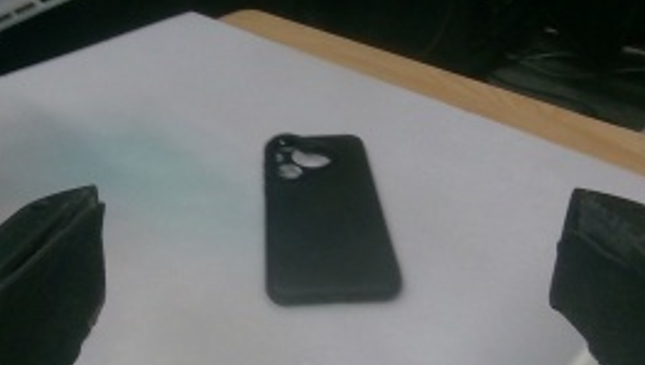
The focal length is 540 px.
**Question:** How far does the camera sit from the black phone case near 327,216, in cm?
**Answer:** approximately 34.4 cm

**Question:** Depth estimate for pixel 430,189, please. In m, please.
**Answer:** approximately 0.384 m

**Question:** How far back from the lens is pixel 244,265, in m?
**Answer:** approximately 0.322 m

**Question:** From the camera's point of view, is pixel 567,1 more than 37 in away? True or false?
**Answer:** true

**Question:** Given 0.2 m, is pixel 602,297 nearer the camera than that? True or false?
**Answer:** true

